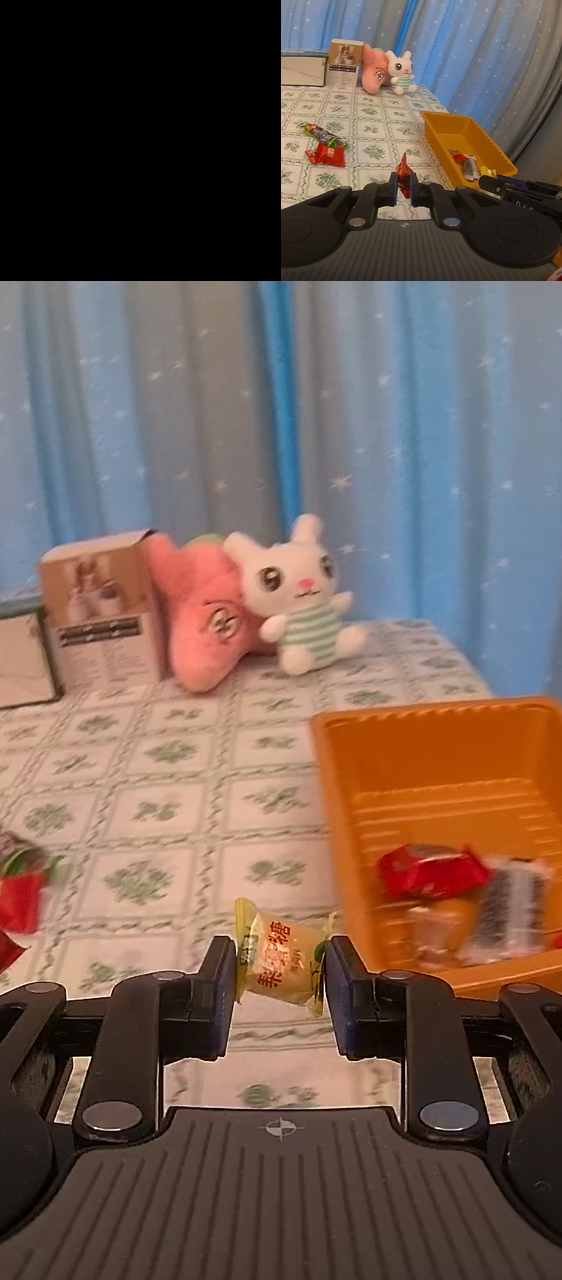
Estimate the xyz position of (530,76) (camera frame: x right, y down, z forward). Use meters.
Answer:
(0.795, -0.445, 0.904)

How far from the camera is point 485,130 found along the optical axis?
1.224 metres

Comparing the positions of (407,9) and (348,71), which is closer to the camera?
(348,71)

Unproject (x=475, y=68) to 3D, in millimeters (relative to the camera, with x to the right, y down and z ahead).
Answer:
(336, -432, 873)

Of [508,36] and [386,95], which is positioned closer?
[386,95]

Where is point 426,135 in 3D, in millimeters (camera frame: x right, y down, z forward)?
(13, -14, 480)

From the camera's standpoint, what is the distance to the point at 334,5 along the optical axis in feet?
1.856

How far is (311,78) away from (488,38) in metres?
0.932

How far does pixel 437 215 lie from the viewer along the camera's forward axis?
68 millimetres

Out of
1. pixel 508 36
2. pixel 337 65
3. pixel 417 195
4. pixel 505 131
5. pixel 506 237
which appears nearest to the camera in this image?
pixel 506 237

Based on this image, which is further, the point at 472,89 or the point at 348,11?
the point at 472,89

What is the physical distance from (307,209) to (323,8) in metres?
1.014

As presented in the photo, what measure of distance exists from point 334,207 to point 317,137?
0.325 m

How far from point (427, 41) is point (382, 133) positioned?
1.945ft

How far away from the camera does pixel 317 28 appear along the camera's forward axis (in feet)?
1.961

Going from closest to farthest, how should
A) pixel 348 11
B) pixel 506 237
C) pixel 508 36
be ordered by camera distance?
1. pixel 506 237
2. pixel 348 11
3. pixel 508 36

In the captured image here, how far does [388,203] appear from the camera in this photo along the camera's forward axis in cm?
9.1

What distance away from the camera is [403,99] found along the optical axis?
0.646 metres

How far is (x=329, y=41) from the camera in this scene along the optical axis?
697 mm

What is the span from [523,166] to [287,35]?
1.934 meters

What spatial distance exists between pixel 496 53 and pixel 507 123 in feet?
1.779

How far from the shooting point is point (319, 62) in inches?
17.95

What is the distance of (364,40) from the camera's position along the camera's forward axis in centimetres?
70.6
